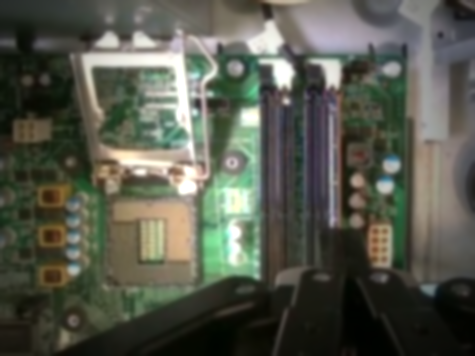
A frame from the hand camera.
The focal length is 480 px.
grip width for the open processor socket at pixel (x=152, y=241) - 1.6 inches.
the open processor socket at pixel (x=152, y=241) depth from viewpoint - 8.7 inches.
